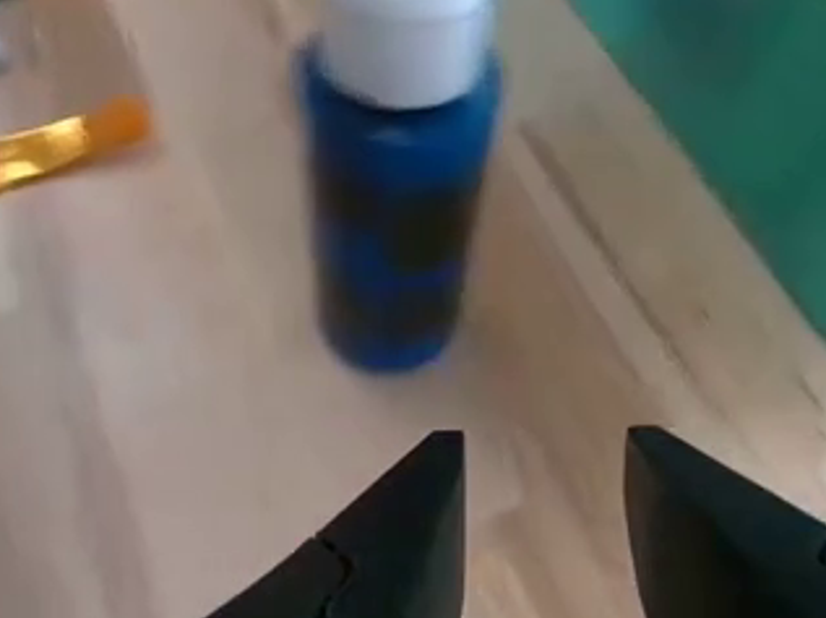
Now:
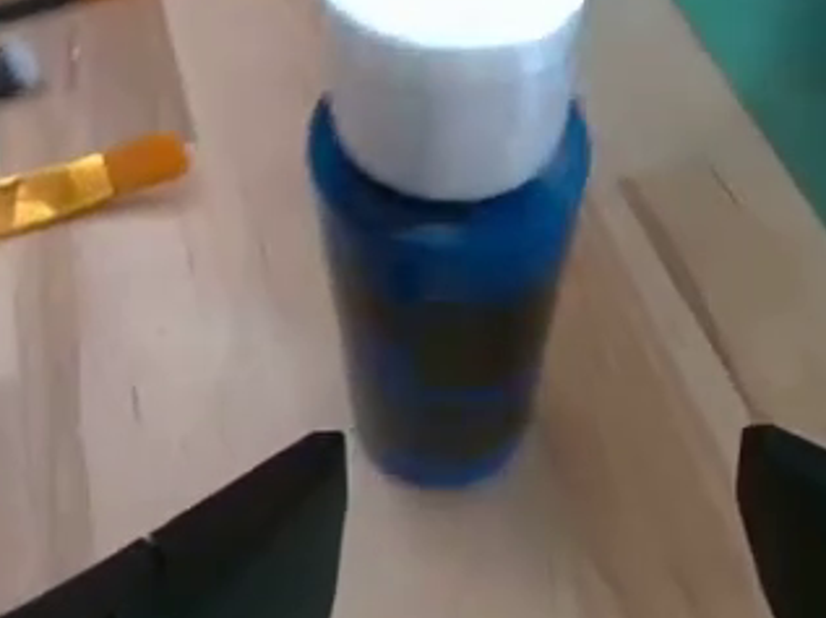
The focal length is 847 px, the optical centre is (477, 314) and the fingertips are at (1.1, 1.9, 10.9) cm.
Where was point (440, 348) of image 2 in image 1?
[396, 233]
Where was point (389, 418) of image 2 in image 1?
[351, 308]
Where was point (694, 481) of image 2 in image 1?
[593, 356]
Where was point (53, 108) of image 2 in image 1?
[20, 82]
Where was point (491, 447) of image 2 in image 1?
[430, 334]
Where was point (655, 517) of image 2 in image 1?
[564, 385]
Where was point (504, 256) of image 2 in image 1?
[442, 153]
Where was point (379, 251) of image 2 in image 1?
[351, 153]
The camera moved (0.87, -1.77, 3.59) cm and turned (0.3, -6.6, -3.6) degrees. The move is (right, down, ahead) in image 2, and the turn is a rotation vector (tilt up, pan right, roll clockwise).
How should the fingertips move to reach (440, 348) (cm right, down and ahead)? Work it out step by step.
Match in image 1: (396, 233)
Lens distortion: small
With the camera's turn undone = (396, 233) rotated by (-0.3, 6.6, 3.6) degrees = (499, 236)
Disparity in y = 236 - 348 = -112 px
Pixels from centre = 236 - 314 = -78 px
Depth = (focal length · move down - pixels from centre · move ahead) / disparity = (847 · (-1.77) - (-78) · 3.59) / (-112) = (-1499.19 - (-280.02)) / (-112) = -1219.17 / (-112) = 10.9 cm
Right of the camera = (x - centre x) · depth / focal length = (440 - 477) · 10.9 / 847 = -0.5 cm
Down from the camera = (y - centre y) · depth / focal length = (348 - 314) · 10.9 / 847 = 0.4 cm
Offset = (right, down, depth) - fingertips = (-0.5, 0.4, 10.9) - (1.1, 1.9, 10.9) = (-1.6, -1.5, 0.0) cm
Between the fingers? maybe
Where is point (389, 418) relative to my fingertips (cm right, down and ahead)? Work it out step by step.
Match in image 1: (351, 308)
Lens distortion: small
With the camera's turn undone = (351, 308) rotated by (-0.3, 6.6, 3.6) degrees = (450, 308)
Disparity in y = 308 - 418 = -110 px
Pixels from centre = 308 - 314 = -6 px
Depth = (focal length · move down - pixels from centre · move ahead) / disparity = (847 · (-1.77) - (-6) · 3.59) / (-110) = (-1499.19 - (-21.54)) / (-110) = -1477.65 / (-110) = 13.4 cm
Right of the camera = (x - centre x) · depth / focal length = (389 - 477) · 13.4 / 847 = -1.4 cm
Down from the camera = (y - centre y) · depth / focal length = (418 - 314) · 13.4 / 847 = 1.6 cm
Offset = (right, down, depth) - fingertips = (-1.4, 1.6, 13.4) - (1.1, 1.9, 10.9) = (-2.5, -0.3, 2.5) cm
Between the fingers? no
